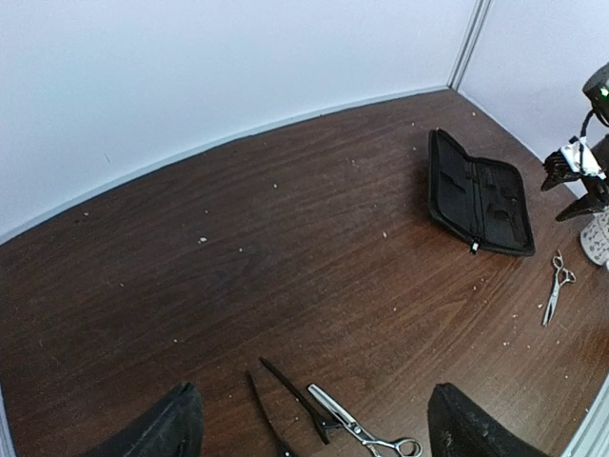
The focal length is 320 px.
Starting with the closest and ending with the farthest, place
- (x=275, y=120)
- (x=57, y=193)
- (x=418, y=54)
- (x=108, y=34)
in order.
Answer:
(x=108, y=34) < (x=57, y=193) < (x=275, y=120) < (x=418, y=54)

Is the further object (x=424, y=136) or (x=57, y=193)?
(x=424, y=136)

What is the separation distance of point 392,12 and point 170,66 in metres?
0.43

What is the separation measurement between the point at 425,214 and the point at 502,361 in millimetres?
248

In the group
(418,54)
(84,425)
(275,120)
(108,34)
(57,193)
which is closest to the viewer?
(84,425)

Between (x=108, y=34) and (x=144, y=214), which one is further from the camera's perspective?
(x=144, y=214)

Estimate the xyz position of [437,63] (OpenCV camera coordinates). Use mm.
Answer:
(321, -449, 698)

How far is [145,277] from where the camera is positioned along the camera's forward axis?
14.73 inches

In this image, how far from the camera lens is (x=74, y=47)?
0.28 m

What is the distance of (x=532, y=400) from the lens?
1.042ft

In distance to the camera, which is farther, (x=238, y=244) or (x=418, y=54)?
(x=418, y=54)

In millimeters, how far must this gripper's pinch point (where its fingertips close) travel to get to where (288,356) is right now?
260

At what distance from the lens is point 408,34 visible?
0.58 meters

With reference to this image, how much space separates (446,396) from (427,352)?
0.30 meters

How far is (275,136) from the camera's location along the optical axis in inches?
21.81

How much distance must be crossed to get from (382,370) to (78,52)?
54.8cm

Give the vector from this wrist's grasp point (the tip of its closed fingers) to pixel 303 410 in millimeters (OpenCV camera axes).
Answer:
(-11, 130, 213)

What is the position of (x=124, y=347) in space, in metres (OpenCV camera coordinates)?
(-0.223, 0.129, 0.320)

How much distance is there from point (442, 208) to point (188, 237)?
361mm

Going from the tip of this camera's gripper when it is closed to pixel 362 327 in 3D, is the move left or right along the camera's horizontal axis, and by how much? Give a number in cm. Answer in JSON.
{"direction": "right", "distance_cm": 5.8}

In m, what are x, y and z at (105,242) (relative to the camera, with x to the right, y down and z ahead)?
(-0.300, 0.006, 0.397)

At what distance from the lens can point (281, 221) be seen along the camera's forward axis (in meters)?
0.45

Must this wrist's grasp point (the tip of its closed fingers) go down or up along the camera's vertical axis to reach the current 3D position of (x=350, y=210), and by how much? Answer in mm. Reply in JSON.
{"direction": "up", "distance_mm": 93}

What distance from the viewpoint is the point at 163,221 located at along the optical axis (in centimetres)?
42.8

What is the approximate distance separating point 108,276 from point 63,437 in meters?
0.22

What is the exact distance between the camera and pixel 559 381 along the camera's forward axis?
331mm

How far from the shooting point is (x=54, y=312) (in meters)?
0.33
